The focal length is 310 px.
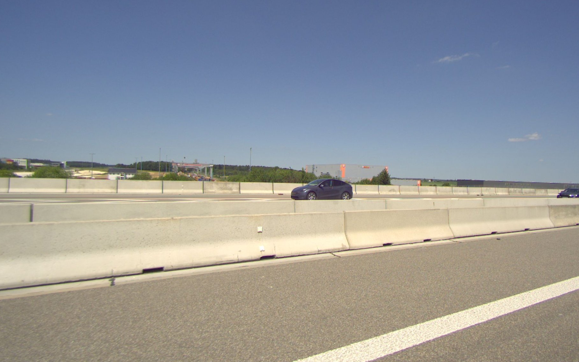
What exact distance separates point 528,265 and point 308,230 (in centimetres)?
420

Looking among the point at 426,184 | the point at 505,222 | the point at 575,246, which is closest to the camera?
the point at 575,246

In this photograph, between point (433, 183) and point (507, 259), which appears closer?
point (507, 259)

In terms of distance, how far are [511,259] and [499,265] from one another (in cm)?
65

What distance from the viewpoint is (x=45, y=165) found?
2403 inches

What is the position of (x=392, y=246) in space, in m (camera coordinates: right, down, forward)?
(2.39, 1.46, 7.21)

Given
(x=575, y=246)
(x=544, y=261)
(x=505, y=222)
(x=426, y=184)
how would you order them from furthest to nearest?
(x=426, y=184) > (x=505, y=222) > (x=575, y=246) > (x=544, y=261)

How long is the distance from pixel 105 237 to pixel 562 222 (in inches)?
610

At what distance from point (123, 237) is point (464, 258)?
20.5 feet

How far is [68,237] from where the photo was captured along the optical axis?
4685 millimetres

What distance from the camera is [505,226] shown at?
10.1 metres

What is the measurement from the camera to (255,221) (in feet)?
20.0

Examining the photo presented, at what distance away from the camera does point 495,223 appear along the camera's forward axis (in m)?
9.99

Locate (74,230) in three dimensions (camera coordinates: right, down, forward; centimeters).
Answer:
(-315, 70, 470)

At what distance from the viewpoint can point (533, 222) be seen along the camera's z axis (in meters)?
11.0

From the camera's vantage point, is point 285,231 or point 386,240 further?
point 386,240

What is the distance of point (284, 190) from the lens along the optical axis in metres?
33.3

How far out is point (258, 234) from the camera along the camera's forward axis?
6.12 metres

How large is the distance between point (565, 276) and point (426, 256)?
2.16 m

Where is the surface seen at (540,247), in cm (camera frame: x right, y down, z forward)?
(604, 153, 739)

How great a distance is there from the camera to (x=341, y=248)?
6.84m

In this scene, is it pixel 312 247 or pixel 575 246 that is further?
pixel 575 246

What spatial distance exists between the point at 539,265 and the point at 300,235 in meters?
4.56
